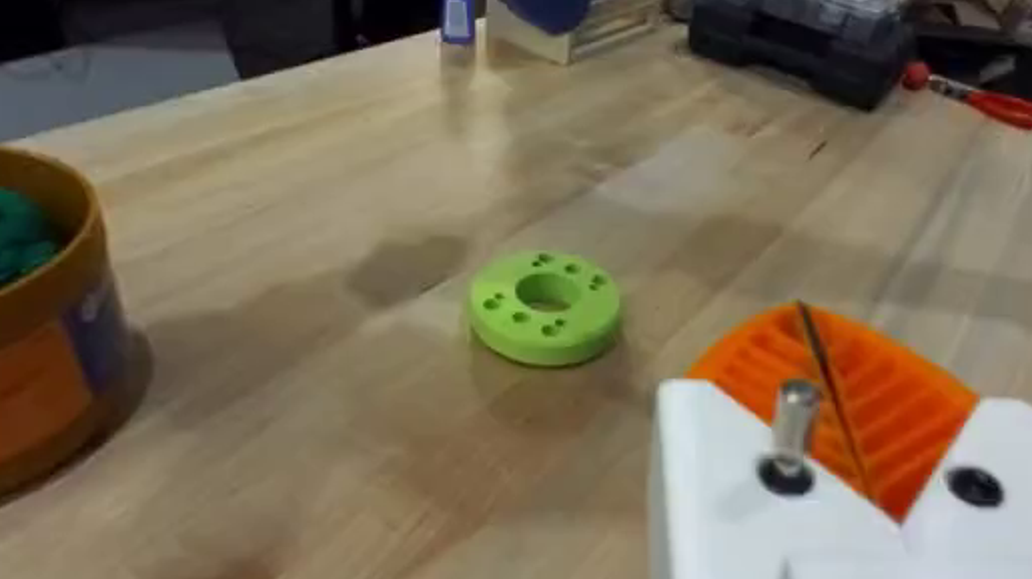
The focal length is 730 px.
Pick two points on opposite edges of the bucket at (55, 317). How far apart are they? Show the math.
Physical span ≈ 13.1 cm
Edge pixels: (57, 161), (57, 465)
Span in pixels = 465 − 161 = 304 px
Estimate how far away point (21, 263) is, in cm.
29.9
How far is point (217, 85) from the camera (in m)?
1.19
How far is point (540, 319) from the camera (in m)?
0.40
